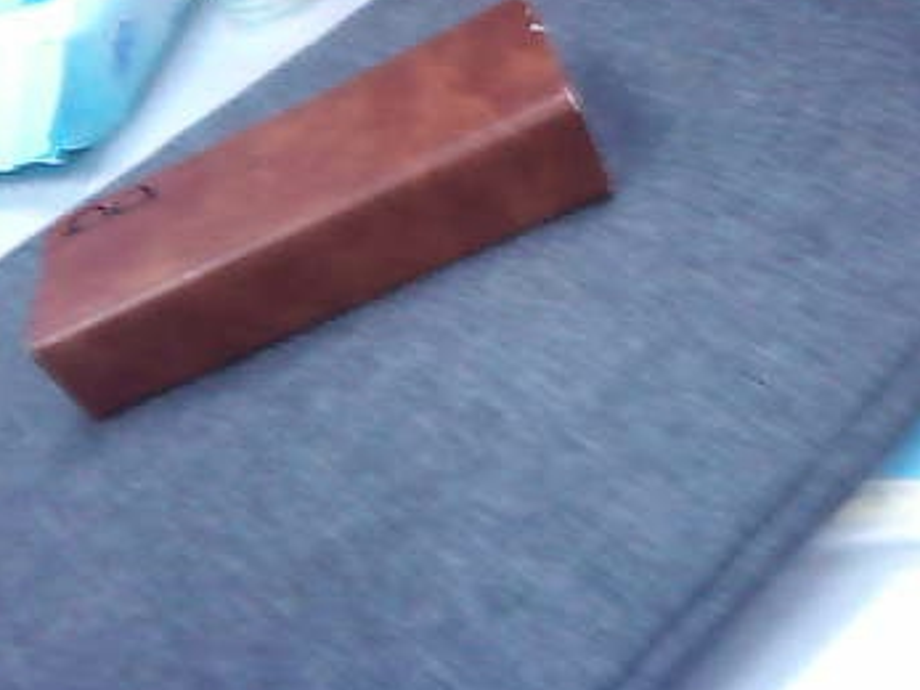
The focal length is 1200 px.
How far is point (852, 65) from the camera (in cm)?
33.4
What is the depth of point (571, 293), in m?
0.31
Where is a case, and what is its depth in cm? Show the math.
Position in the image: (322, 197)
Edge pixels: (32, 353), (573, 89)
Apparent size = √((573 − 32)² + (353 − 89)²) = 602 px
Real size ≈ 16.0 cm
Distance = focal length × real size / apparent size = 1200 × 16.0 / 602 = 31.9 cm
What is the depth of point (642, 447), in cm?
26.8
